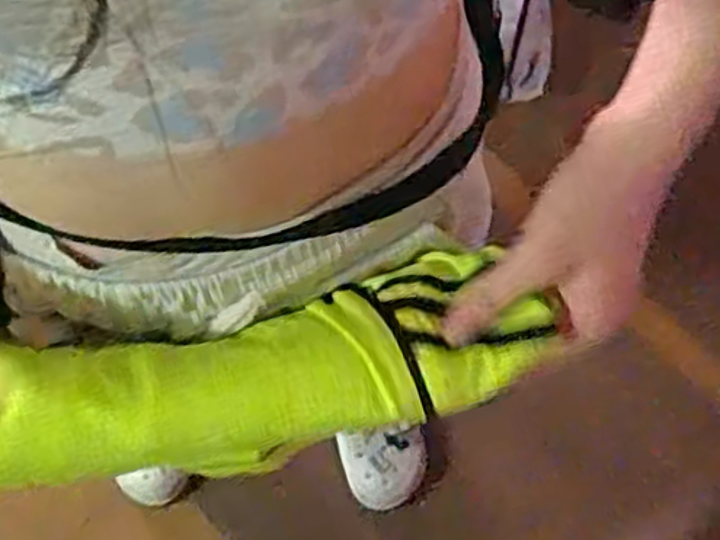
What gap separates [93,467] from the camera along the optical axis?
383 millimetres

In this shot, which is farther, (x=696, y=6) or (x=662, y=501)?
(x=662, y=501)

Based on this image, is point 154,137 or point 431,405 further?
point 431,405

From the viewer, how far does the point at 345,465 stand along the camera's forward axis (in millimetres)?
1362

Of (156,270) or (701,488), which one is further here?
(701,488)

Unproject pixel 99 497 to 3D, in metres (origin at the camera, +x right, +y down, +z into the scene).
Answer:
(-0.399, 0.348, 1.438)

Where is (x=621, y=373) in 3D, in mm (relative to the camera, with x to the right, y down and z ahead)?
(417, 165, 1492)

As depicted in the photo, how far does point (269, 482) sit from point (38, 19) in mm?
1266

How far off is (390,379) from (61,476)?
14.0cm

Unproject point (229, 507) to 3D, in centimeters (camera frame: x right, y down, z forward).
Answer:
(-20.0, 36.2, 143.0)

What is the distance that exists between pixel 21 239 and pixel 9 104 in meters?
0.121

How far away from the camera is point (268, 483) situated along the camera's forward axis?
1.447m

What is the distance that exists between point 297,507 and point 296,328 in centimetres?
108.0

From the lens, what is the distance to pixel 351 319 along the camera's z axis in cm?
41.4

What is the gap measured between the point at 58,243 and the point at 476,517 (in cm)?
114.0

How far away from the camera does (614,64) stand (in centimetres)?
40.8

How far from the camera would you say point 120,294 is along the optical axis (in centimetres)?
42.3

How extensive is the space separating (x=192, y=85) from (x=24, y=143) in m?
0.067

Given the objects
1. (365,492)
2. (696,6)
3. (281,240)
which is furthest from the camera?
(365,492)

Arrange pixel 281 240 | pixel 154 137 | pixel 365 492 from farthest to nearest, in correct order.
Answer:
pixel 365 492, pixel 281 240, pixel 154 137

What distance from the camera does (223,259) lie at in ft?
1.361

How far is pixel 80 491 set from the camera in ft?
4.740

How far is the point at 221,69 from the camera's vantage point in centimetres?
29.6
